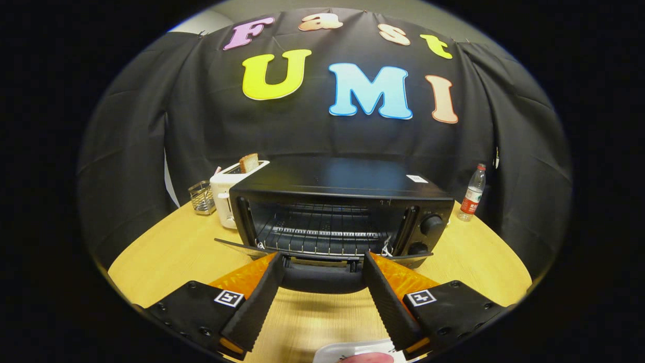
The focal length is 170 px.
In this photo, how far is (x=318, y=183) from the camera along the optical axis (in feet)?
0.778

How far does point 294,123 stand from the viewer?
0.649 metres

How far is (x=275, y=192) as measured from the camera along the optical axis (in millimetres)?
208

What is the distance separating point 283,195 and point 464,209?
554mm

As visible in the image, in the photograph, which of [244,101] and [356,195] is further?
[244,101]

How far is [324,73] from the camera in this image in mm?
585

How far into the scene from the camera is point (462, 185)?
66.7 cm

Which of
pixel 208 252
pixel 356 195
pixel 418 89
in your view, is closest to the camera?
pixel 356 195

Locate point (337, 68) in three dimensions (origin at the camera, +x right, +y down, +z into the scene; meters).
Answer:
(0.061, -0.561, 0.576)

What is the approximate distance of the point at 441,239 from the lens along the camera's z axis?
34.3 cm

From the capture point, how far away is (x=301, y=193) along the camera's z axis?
204 mm

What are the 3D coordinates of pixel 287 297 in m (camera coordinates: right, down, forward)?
(-0.059, 0.218, 0.215)

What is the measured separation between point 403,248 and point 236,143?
2.449 ft

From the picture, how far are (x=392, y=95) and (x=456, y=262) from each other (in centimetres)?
72.6

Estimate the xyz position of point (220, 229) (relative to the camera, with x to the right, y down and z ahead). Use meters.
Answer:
(-0.276, 0.144, 0.384)

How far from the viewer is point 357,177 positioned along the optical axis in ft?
0.875

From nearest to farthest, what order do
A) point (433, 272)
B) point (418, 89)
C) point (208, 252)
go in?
point (433, 272)
point (208, 252)
point (418, 89)

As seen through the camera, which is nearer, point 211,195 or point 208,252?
point 208,252

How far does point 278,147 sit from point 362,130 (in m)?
0.352

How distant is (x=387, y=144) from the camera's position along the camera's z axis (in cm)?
66.1

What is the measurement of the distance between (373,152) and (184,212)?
2.533 feet

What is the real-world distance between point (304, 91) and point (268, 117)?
0.193 metres
